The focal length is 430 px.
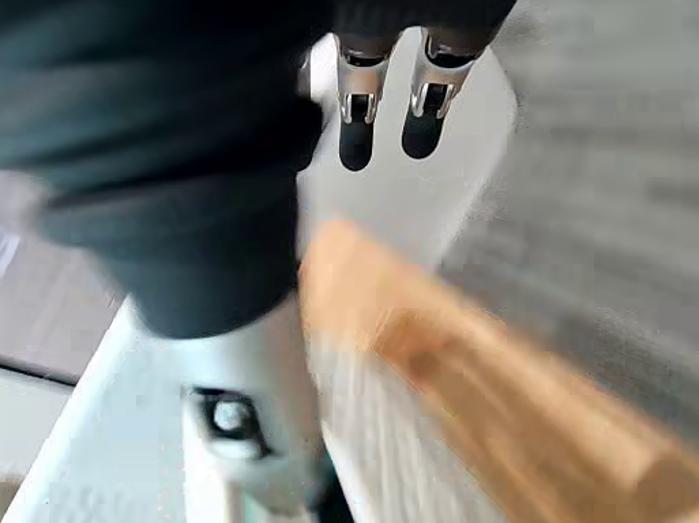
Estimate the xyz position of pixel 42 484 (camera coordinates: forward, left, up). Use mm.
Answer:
(209, 160, -117)

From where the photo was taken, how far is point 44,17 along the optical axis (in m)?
0.050

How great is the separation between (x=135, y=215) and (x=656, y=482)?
0.237 m

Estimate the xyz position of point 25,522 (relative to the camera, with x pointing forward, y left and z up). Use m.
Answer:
(0.208, 0.170, -0.138)

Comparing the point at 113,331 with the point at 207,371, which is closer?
the point at 207,371

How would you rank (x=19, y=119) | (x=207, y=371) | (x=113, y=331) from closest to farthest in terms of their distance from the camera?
(x=19, y=119) < (x=207, y=371) < (x=113, y=331)

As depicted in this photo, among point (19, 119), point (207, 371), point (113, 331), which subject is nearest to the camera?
point (19, 119)

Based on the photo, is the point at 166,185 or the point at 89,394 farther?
the point at 89,394

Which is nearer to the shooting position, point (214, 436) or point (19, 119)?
point (19, 119)

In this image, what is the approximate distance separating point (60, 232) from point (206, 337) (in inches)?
1.68

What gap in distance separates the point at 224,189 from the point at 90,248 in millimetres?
32

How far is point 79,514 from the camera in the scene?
0.220m

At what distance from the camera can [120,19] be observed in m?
0.049

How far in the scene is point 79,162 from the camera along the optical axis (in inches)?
2.56

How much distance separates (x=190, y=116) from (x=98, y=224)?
0.028 m

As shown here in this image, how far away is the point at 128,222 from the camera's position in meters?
0.070

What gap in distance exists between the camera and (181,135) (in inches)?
2.47

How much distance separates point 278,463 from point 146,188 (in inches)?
4.07

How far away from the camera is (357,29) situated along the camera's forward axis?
77 millimetres

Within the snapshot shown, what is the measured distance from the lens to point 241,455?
13.1 centimetres

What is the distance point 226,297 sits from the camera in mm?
96

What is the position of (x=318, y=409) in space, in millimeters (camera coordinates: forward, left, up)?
(146, 11, -51)

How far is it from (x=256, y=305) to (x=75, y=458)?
0.614 ft
